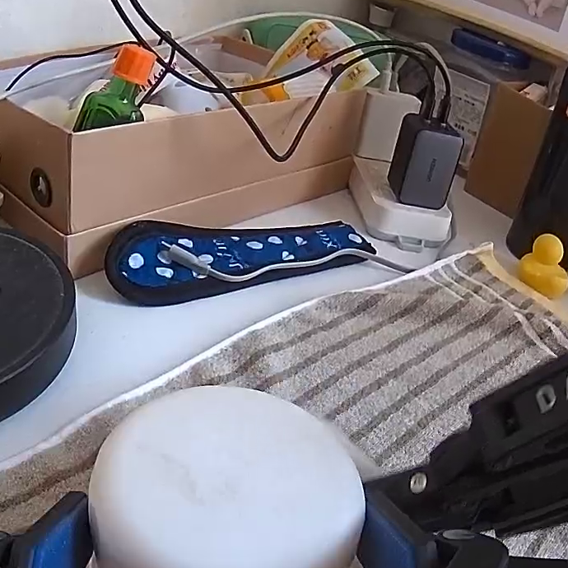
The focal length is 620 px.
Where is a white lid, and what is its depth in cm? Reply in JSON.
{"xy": [227, 500], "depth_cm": 11.6}
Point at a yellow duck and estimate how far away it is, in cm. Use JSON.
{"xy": [544, 266], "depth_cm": 43.0}
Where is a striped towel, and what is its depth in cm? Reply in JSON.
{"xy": [396, 352], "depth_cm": 34.9}
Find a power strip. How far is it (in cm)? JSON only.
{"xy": [405, 220], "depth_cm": 44.7}
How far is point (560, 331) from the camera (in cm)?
38.1
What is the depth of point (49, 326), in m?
0.29
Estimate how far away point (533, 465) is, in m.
0.16
